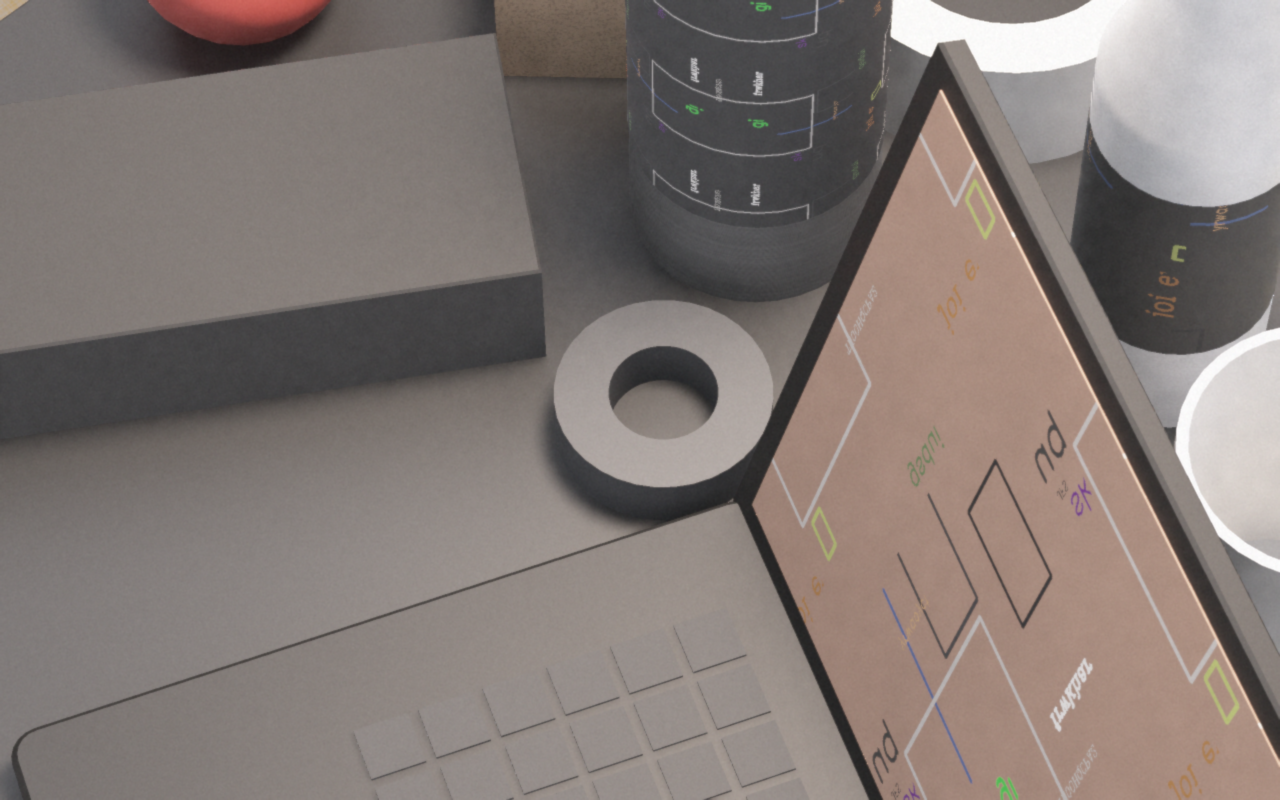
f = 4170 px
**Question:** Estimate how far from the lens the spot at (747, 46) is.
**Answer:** Along the camera's viewing axis, the spot at (747, 46) is 113.9 cm out.

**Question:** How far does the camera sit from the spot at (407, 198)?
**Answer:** Looking through the camera, the spot at (407, 198) is about 121.2 cm away.

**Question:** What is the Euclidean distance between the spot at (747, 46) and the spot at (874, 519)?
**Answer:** The direct distance between the spot at (747, 46) and the spot at (874, 519) works out to 13.5 cm.

